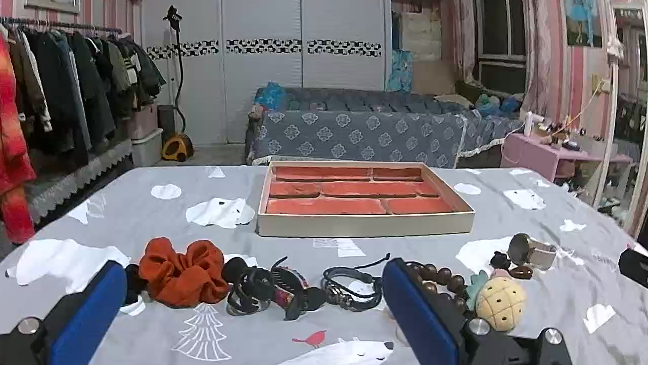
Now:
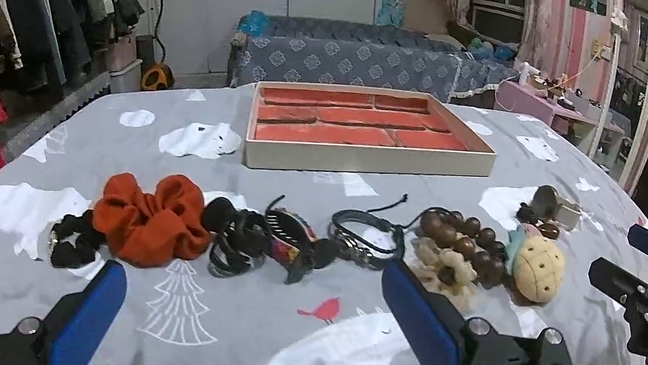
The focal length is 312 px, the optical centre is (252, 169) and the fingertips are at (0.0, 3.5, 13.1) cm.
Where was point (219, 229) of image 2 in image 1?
[235, 281]
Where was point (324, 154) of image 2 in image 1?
[323, 223]
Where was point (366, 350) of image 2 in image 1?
out of view
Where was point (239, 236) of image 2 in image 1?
[250, 285]
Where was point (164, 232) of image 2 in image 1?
[193, 282]
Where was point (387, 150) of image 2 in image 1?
[378, 218]
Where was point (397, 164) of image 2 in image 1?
[385, 229]
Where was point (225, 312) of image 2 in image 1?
[238, 339]
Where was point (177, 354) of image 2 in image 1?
out of view
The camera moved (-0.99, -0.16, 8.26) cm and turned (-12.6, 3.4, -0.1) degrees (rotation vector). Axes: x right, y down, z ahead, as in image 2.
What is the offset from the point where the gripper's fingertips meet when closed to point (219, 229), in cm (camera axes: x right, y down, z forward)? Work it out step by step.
In image 1: (235, 281)
Lens distortion: too large to triangulate
Depth ≈ 23.0 cm
Right of the camera = (x - centre x) · depth / focal length = (219 - 252) · 23.0 / 312 = -2.4 cm
Down from the camera = (y - centre y) · depth / focal length = (229 - 169) · 23.0 / 312 = 4.4 cm
From the fingertips = (right, down, depth) - fingertips = (-2.4, 4.4, 23.0) - (0.0, 3.5, 13.1) = (-2.4, 0.9, 9.9) cm
Between the fingers? no
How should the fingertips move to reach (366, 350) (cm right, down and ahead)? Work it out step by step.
In image 1: out of view, so can't triangulate
Depth ≈ 16.1 cm
Right of the camera ≈ 7.1 cm
Down from the camera ≈ 11.3 cm
From the fingertips = (right, down, depth) - fingertips = (7.1, 11.3, 16.1) - (0.0, 3.5, 13.1) = (7.1, 7.8, 3.0) cm
Between the fingers? no
